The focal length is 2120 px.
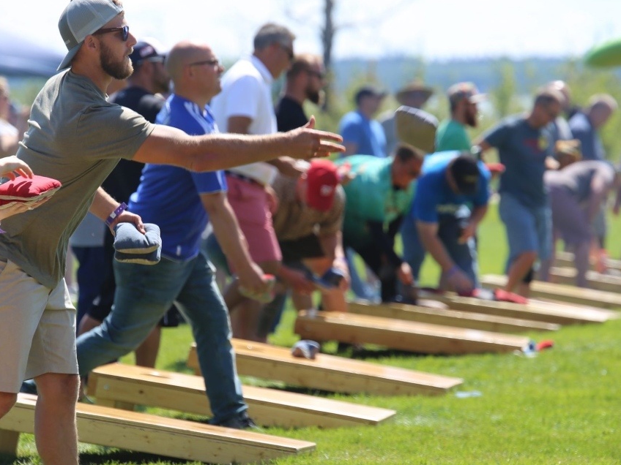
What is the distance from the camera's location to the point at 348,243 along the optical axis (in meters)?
18.5

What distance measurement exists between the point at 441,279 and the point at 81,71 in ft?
45.7

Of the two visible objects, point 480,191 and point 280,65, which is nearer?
point 280,65

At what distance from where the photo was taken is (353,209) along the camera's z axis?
18.2 m

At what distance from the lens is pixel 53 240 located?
307 inches

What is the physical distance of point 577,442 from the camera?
10.7 metres

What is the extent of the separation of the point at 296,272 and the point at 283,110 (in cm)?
175

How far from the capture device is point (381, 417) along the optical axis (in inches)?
456

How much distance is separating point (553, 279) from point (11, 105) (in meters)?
8.00

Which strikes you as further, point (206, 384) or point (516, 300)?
point (516, 300)

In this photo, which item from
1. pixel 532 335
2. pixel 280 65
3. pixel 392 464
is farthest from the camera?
pixel 532 335

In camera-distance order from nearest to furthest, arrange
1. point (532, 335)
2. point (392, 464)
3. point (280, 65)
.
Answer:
1. point (392, 464)
2. point (280, 65)
3. point (532, 335)

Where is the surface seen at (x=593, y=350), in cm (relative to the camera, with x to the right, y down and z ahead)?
(222, 93, 1670)

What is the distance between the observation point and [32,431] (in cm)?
1011

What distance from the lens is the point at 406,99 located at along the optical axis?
27464mm

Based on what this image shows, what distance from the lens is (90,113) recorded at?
24.5 feet

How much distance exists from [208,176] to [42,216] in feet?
9.64

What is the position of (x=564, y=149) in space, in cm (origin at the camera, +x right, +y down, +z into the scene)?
(310, -102, 2600)

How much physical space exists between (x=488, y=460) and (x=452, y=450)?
517 millimetres

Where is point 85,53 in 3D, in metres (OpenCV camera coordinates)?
(-0.82, -0.66, 7.76)

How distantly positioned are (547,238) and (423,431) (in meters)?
11.4

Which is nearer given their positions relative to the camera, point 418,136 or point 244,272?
point 244,272

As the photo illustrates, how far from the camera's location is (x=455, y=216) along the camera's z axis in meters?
20.9
